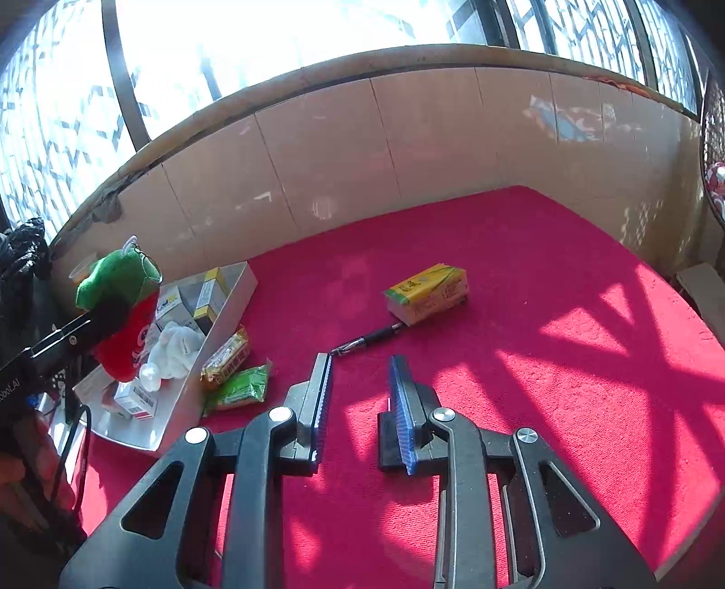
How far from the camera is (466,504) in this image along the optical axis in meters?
0.044

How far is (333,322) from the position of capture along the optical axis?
0.307 meters

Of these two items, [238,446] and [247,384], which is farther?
[247,384]

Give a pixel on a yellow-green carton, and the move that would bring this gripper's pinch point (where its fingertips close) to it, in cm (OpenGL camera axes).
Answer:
[426, 292], offset (6.0, 3.9, -11.8)

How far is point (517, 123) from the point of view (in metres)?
0.405

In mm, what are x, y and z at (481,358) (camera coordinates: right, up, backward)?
(105, -53, -219)

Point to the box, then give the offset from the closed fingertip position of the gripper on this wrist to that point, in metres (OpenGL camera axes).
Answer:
(231, 301), offset (-0.168, 0.028, -0.210)

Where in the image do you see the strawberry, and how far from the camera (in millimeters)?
(125, 338), 121 millimeters

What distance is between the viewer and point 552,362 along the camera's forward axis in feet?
0.621

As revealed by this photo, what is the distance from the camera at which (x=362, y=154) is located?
0.429 metres

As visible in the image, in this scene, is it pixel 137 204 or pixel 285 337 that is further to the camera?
pixel 137 204

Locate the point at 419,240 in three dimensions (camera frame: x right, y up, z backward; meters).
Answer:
(0.087, 0.079, -0.390)

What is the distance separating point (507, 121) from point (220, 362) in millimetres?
607

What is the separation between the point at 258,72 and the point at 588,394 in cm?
78.9

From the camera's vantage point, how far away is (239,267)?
40.5 centimetres

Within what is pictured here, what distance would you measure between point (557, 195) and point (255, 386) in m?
0.696

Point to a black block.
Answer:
(392, 442)

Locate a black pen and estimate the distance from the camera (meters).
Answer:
[367, 338], 0.264 meters

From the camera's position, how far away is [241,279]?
370 millimetres

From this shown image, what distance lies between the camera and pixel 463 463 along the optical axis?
0.186 feet

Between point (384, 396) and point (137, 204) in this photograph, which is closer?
point (384, 396)

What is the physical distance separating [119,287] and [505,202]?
1.688 feet
